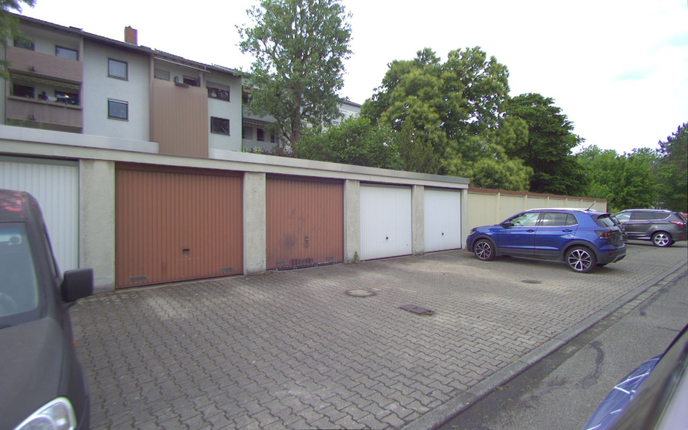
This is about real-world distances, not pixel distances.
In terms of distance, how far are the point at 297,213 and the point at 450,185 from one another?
6635 millimetres

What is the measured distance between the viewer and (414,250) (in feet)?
38.7

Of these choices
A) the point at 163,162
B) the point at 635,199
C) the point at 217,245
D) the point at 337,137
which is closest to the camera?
the point at 163,162

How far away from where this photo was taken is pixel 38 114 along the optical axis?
2034 cm

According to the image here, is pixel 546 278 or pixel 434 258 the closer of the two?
pixel 546 278

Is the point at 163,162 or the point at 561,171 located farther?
the point at 561,171

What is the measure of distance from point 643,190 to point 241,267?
6284cm

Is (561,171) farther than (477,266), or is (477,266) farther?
(561,171)

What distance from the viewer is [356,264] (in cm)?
946

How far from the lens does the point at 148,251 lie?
22.3 feet

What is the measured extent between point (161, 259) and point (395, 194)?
702 cm

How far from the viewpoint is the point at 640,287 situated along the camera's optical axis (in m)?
7.01

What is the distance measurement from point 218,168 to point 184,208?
41.9 inches

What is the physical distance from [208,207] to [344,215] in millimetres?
3787

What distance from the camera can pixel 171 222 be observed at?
7.08m

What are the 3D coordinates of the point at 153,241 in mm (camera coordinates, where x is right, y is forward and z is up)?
(-3591, 6868, -573)

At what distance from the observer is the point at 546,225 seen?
9.60m

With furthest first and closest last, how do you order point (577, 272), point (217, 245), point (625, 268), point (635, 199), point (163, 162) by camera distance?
point (635, 199) → point (625, 268) → point (577, 272) → point (217, 245) → point (163, 162)

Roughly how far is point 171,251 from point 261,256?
6.33 ft

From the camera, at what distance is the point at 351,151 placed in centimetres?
1681

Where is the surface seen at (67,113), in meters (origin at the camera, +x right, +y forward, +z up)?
(-16.19, 21.19, 5.57)

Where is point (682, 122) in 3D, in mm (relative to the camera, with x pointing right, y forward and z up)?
(57349, 59434, 14213)

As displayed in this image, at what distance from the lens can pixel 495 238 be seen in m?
10.7
